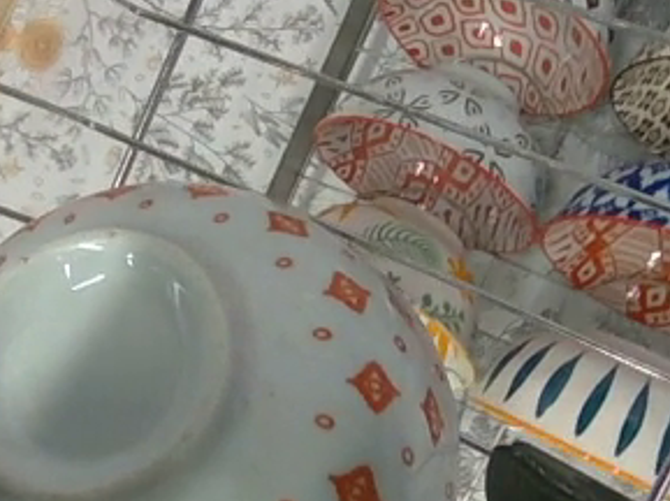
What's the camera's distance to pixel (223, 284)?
13.5 centimeters
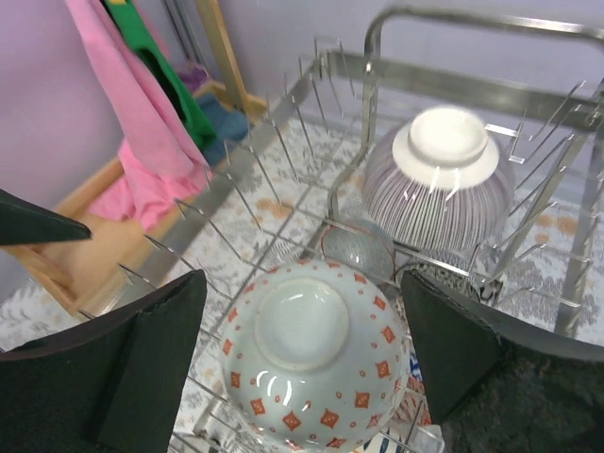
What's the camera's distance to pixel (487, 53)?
56.2 centimeters
